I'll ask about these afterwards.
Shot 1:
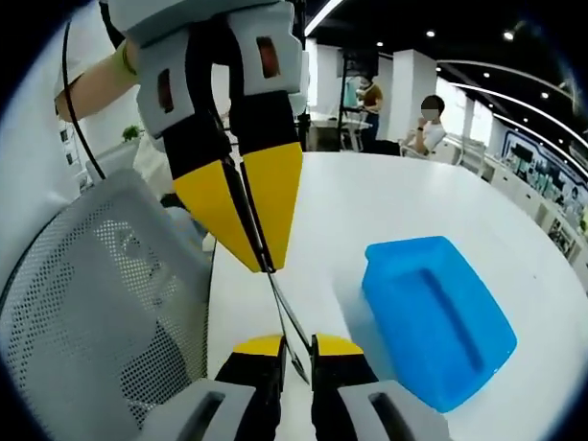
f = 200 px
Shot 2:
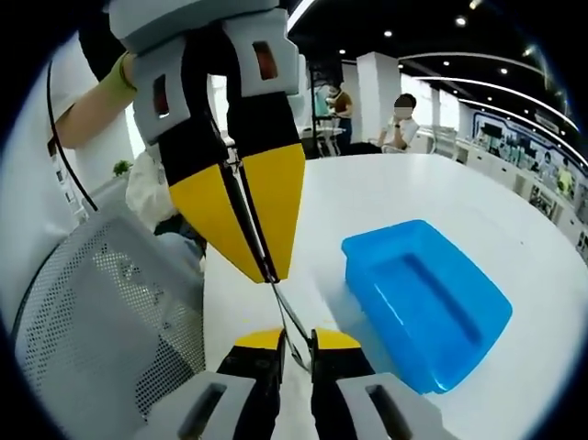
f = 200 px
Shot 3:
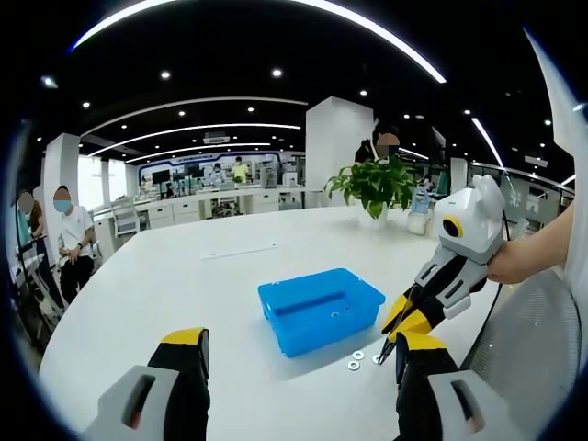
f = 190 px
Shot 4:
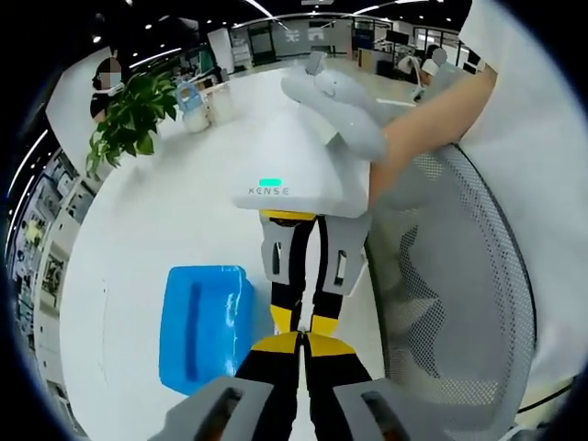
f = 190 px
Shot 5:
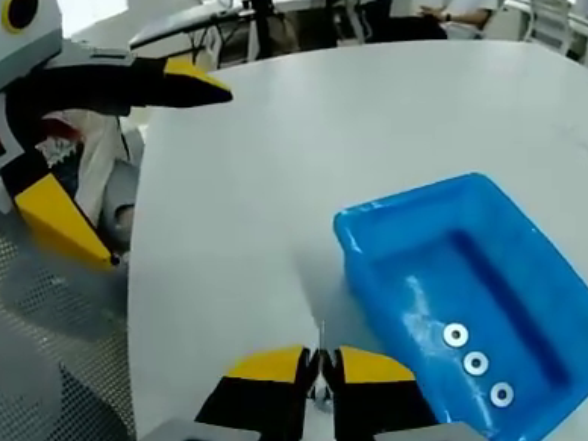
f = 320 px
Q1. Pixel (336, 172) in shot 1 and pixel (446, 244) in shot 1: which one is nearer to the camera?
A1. pixel (446, 244) in shot 1

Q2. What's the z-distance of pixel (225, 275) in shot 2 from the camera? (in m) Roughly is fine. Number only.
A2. 0.23

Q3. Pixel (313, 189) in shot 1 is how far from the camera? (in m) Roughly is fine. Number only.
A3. 0.41

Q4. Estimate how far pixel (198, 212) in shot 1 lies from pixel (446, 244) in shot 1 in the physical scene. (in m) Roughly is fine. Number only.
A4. 0.25

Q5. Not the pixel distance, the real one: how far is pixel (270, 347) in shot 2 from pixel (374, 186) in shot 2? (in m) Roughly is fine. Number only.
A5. 0.45

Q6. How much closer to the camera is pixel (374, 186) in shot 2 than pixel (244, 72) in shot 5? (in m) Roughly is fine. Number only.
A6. 0.12

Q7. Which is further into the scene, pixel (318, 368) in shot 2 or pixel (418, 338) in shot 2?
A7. pixel (418, 338) in shot 2

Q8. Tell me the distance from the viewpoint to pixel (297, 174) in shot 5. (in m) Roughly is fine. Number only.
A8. 0.31

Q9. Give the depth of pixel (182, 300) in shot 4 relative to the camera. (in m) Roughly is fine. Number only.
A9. 0.23

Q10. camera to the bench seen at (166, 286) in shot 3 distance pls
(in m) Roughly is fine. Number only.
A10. 0.36

